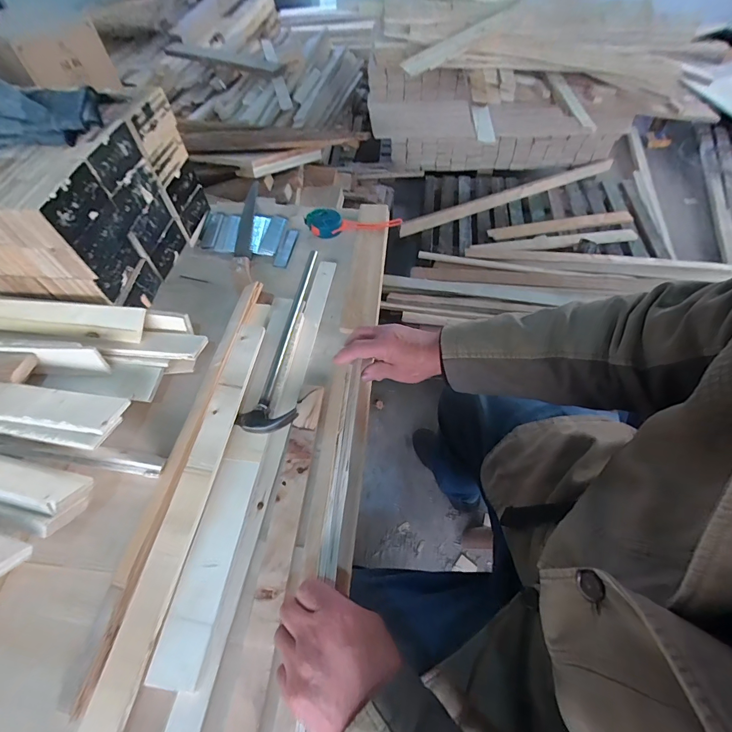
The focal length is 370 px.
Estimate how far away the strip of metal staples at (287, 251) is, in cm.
76.2
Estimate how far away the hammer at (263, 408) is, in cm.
60.0
